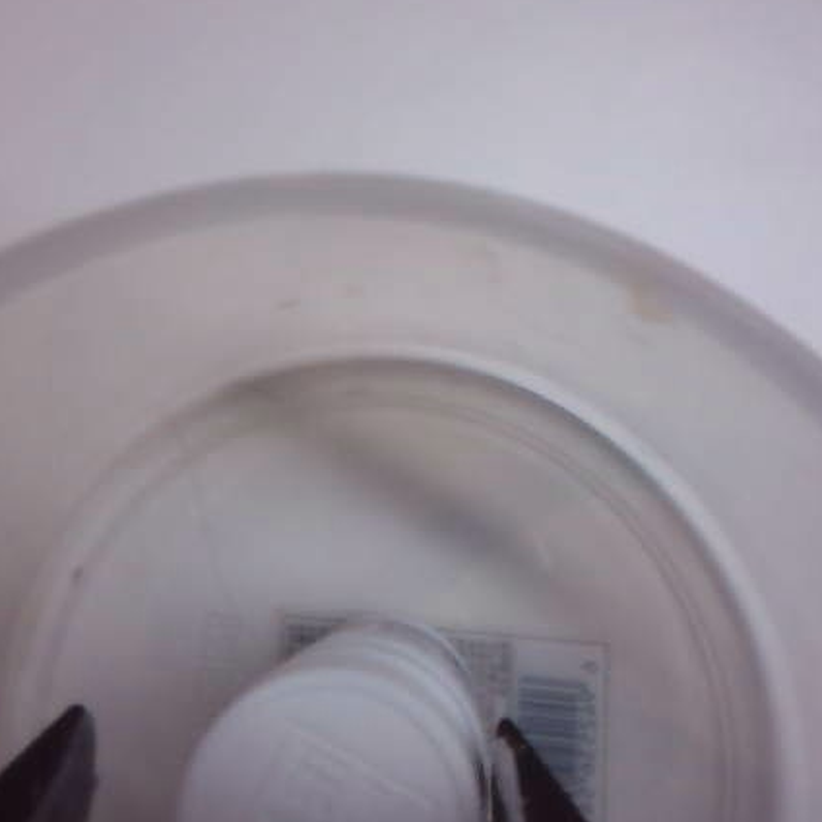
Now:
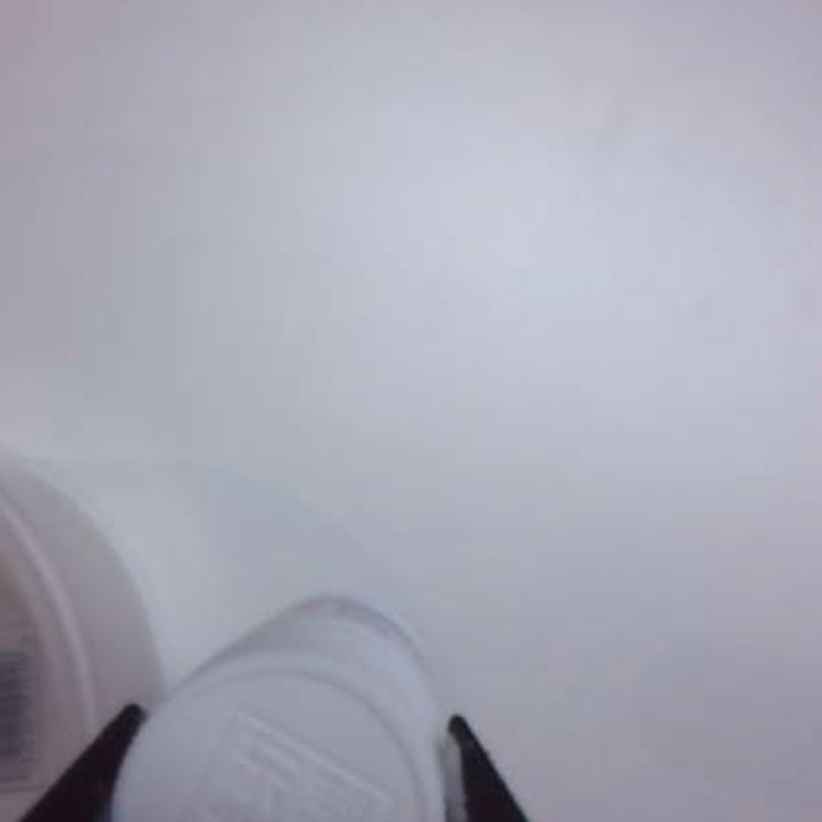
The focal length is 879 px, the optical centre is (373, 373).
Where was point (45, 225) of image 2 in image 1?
[662, 65]
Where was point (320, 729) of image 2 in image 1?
moved
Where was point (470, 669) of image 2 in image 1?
out of view
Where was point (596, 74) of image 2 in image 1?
out of view
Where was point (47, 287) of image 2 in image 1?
[658, 155]
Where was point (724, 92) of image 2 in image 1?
out of view
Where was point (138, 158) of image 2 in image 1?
out of view
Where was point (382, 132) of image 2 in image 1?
out of view
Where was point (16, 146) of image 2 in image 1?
out of view
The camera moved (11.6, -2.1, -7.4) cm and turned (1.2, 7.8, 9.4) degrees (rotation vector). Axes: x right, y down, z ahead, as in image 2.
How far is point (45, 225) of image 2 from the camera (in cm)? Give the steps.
In image 1: (662, 65)
Lens distortion: small
Without the rotation = (662, 65) rotated by (-1.2, -7.8, -9.4) degrees = (483, 63)
Parallax in x = 483 - 45 = 438 px
Pixels from centre = 483 - 373 = 110 px
Depth = (focal length · move right - pixels from centre · move ahead) / parallax = (879 · 11.6 - 110 · (-7.4)) / 438 = (10196.4 - (-814)) / 438 = 11010.4 / 438 = 25.1 cm
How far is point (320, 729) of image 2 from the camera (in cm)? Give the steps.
In image 1: it moved, so can't triangulate
Estimated depth ≈ 9.6 cm
